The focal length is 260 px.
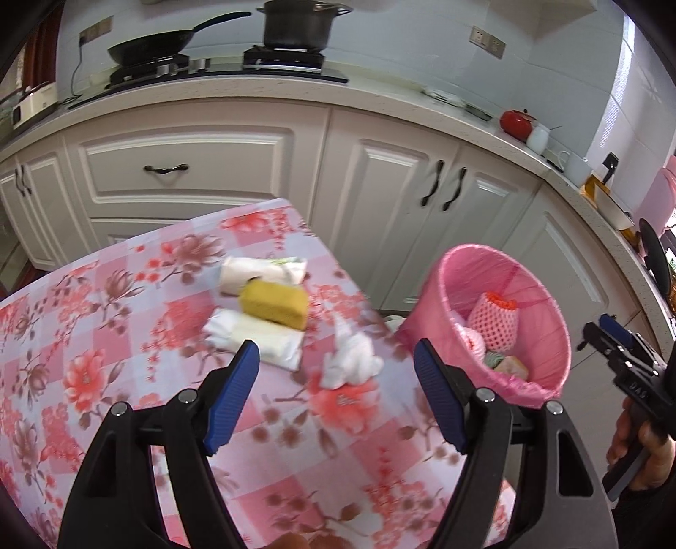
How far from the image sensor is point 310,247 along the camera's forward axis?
367 millimetres

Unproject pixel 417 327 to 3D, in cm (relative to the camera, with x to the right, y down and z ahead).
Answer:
(9.4, 5.8, 28.8)

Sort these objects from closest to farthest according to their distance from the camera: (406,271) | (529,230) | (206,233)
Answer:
(206,233) → (529,230) → (406,271)

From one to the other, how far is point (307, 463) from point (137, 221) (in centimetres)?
74.2

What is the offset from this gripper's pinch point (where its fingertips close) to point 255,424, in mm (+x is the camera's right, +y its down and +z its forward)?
(-73, 97, 71)

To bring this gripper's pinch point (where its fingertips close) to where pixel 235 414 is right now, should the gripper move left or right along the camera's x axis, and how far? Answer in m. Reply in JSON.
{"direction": "left", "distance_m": 0.037}

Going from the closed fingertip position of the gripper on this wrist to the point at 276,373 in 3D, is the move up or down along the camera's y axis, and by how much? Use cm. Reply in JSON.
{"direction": "down", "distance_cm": 5.9}

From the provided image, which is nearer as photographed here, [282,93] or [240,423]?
[240,423]

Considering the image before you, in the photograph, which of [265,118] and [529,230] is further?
[529,230]

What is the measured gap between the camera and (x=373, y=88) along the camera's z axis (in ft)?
1.585

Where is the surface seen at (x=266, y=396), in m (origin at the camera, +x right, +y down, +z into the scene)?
(-0.066, 0.112, 0.222)

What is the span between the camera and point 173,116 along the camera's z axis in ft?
1.263

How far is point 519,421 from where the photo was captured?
6.1 cm

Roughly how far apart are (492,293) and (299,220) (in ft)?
1.110

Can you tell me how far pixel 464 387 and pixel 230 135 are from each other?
0.568 meters

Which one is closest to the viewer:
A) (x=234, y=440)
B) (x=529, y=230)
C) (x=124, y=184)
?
(x=234, y=440)

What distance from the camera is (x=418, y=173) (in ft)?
1.775

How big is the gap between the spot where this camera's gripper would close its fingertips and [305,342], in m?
0.146

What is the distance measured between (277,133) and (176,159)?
245 mm

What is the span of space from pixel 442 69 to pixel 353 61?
1.200 feet

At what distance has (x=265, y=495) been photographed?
0.518 ft

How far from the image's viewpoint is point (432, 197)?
591 mm

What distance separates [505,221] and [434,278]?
1.809ft

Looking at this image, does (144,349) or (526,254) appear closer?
(144,349)

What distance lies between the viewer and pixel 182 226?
0.346 meters

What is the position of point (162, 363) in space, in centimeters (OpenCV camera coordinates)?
(-17.9, 8.8, 21.4)

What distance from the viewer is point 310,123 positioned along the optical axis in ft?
1.466
